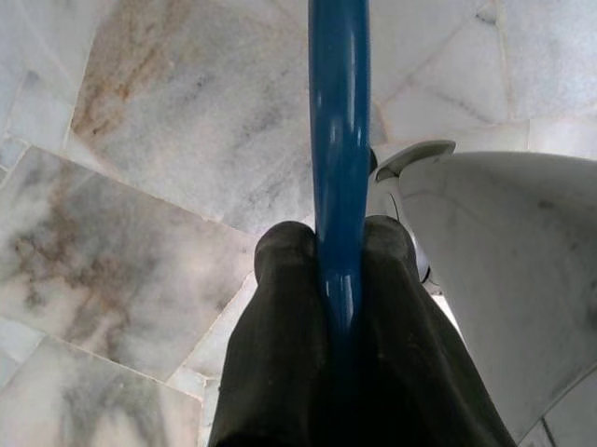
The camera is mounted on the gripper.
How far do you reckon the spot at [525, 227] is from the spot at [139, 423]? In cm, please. Around 80.4 centimeters
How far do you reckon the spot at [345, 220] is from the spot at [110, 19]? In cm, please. Around 68.4 centimeters
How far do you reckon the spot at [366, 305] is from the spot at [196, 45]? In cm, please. Around 62.1 centimeters
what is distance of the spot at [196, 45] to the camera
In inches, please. Around 23.0 inches
